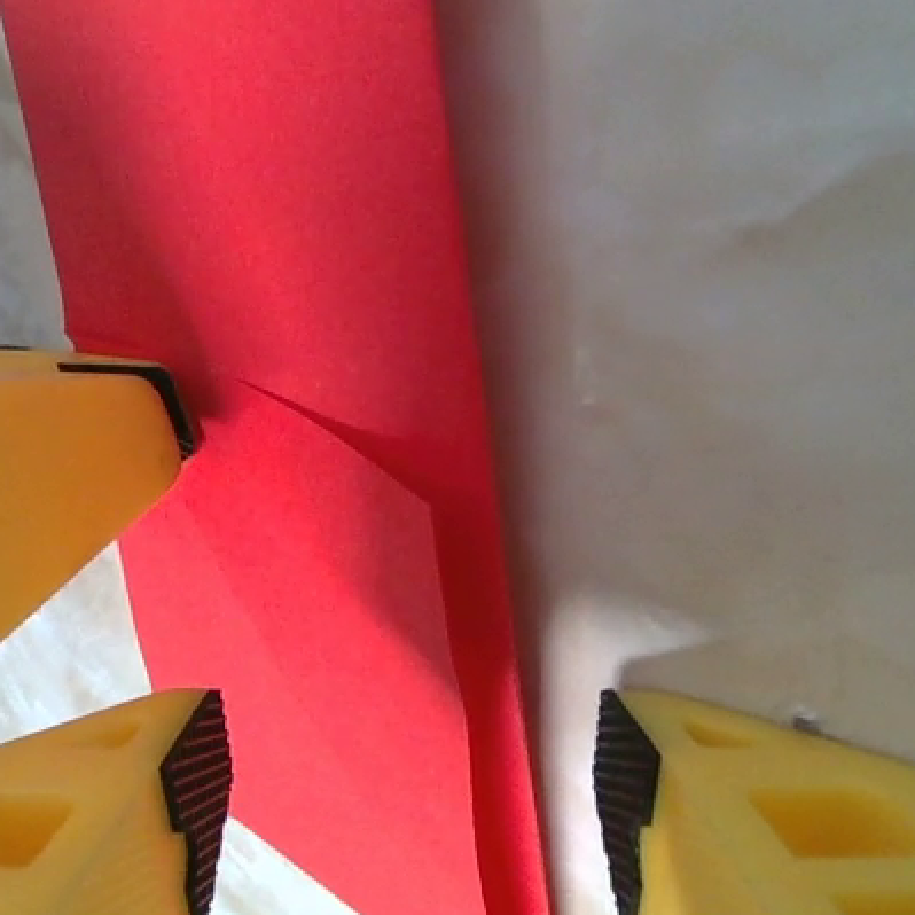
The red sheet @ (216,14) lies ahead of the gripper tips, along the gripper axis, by 4 centimeters.
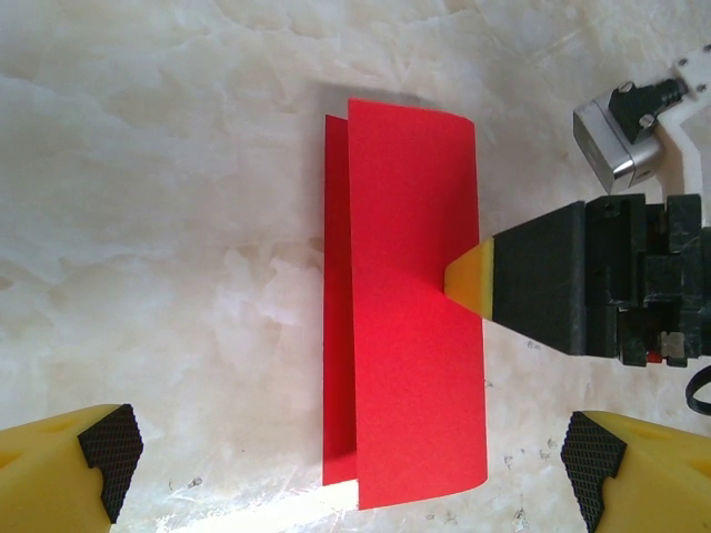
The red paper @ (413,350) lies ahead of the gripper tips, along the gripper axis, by 11 centimeters.
